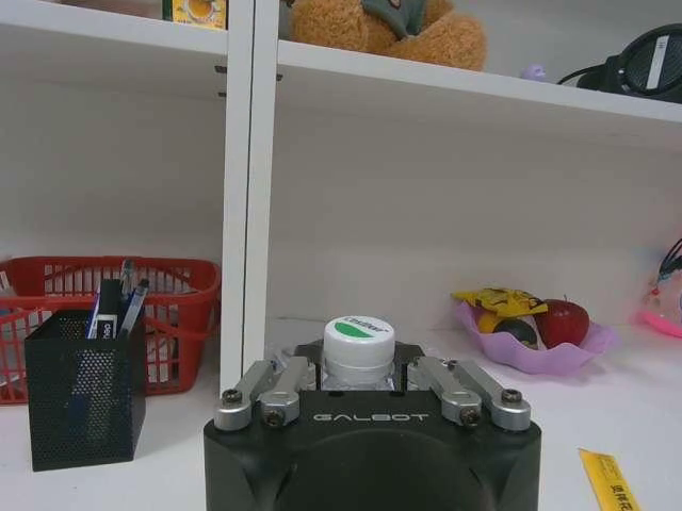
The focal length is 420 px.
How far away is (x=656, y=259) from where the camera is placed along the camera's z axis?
78.1cm

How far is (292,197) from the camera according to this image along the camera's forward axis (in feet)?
1.934

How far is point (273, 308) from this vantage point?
61.8 cm

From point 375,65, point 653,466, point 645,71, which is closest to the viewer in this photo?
point 375,65

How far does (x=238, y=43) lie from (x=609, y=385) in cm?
58.7

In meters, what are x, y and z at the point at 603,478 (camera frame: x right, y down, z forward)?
(0.232, 0.192, 0.361)

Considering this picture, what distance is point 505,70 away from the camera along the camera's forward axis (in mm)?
628

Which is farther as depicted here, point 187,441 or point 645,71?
point 645,71

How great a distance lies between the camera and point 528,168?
0.671 meters

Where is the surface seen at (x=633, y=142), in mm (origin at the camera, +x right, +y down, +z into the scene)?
(447, -177, 625)

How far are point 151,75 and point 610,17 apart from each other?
0.689 meters

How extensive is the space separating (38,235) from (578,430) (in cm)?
66.6

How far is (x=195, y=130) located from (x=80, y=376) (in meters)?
0.338

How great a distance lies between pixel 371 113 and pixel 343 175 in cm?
9.5

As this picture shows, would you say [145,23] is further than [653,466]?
No

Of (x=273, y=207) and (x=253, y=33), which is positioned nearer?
(x=253, y=33)

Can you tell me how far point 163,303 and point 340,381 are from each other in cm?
27.5

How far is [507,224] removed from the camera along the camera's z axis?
685 millimetres

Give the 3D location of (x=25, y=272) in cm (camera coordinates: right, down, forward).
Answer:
(-37.7, 1.6, 49.7)

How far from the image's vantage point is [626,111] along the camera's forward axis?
42.0 centimetres

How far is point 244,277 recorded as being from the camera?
13.96 inches

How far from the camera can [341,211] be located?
612mm

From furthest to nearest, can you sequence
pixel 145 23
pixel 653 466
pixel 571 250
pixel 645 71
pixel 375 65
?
pixel 571 250 > pixel 645 71 > pixel 653 466 > pixel 375 65 > pixel 145 23
